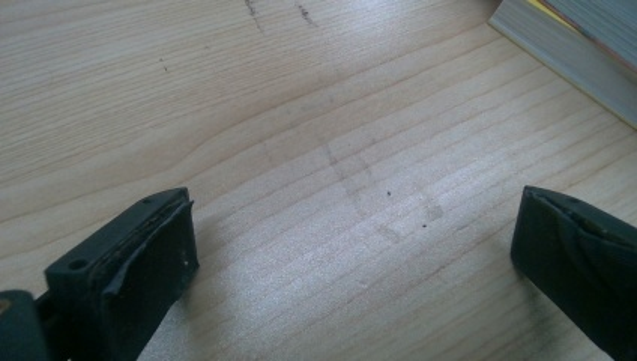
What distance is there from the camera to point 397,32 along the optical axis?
138 millimetres

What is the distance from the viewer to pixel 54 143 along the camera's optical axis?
11.5 cm

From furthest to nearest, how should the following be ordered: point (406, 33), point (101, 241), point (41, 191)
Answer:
point (406, 33)
point (41, 191)
point (101, 241)

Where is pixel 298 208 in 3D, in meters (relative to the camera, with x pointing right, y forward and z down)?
(-0.007, 0.103, 0.009)

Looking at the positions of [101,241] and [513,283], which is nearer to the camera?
[101,241]

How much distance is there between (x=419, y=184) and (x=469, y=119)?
3.4 centimetres

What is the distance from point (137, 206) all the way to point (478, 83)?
0.12m

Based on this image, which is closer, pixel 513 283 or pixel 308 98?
pixel 513 283

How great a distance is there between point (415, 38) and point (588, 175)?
81 mm

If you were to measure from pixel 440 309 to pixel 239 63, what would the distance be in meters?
0.11

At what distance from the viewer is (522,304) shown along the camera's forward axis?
9.0 cm

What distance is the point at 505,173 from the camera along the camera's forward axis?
10.8 centimetres

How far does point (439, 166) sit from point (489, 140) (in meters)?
0.02

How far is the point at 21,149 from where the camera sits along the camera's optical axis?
11.4 centimetres

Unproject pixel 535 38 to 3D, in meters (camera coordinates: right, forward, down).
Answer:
(0.085, 0.127, -0.056)

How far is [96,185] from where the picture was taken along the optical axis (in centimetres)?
10.7

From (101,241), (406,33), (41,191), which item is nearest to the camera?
(101,241)

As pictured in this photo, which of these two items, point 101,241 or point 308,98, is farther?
point 308,98

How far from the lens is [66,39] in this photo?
0.14 metres

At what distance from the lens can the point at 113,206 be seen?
104mm

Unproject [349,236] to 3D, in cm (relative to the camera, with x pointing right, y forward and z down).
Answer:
(0.9, 9.9, 1.7)

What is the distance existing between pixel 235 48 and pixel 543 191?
12.0cm

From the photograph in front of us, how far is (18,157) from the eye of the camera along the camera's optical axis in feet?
0.37
